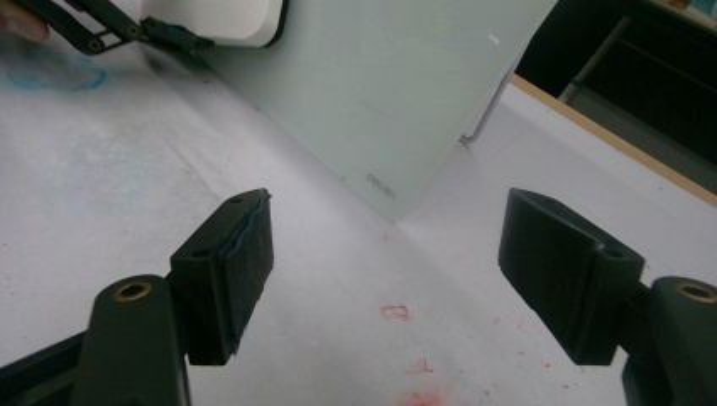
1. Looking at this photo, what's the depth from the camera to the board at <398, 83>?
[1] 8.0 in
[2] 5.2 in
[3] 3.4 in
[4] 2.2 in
1
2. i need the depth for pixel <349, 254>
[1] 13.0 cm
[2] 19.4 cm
2
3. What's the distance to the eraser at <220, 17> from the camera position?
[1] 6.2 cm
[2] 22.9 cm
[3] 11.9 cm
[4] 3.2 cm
2
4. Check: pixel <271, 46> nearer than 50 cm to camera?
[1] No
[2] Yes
2
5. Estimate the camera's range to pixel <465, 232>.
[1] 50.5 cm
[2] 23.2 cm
2
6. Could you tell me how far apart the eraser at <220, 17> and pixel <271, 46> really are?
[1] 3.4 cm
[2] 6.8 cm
1
